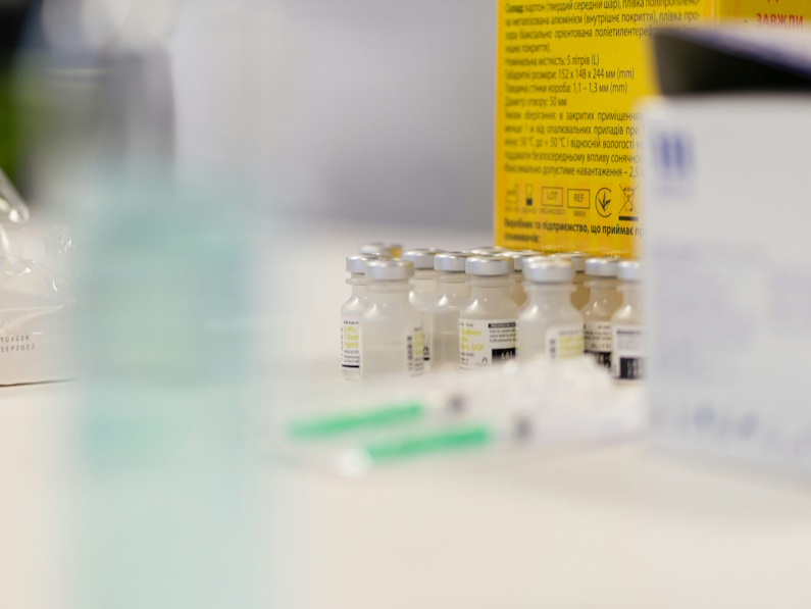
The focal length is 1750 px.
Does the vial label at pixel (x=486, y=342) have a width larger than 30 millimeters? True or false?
False.
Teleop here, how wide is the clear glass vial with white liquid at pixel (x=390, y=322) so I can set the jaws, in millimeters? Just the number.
19
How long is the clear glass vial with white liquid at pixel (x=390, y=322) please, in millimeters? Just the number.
36
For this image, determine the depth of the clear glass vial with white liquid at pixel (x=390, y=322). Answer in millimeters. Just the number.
555
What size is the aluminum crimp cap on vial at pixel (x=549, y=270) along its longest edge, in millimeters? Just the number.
15
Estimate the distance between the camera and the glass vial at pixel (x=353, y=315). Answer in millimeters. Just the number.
568
